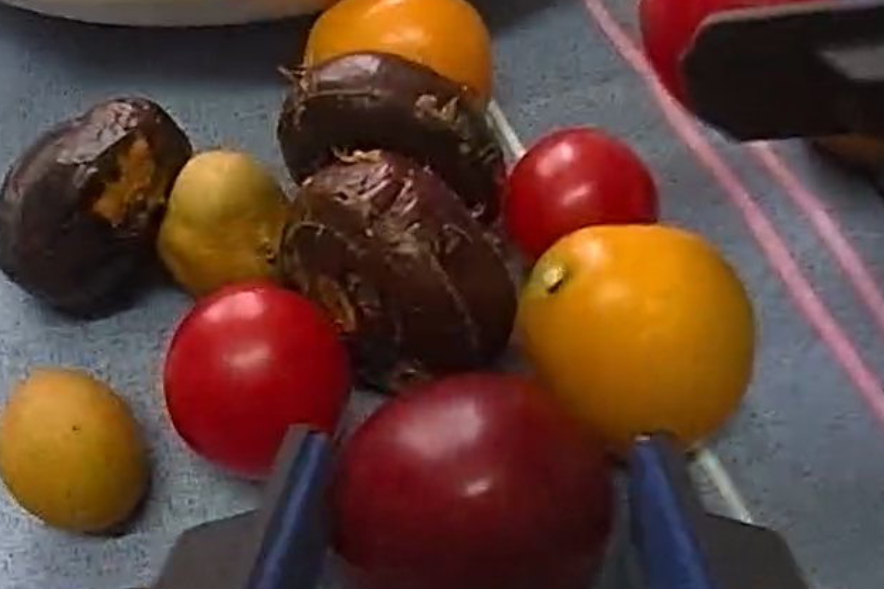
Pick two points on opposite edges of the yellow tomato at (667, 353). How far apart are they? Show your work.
True size ≈ 3.8 cm
Endpoints: (555, 241), (731, 418)
Size in the image = sqrt((731 - 555)^2 + (418 - 241)^2) = 250 px
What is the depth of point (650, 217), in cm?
15.4
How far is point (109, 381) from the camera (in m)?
0.148
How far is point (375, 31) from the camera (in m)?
0.165
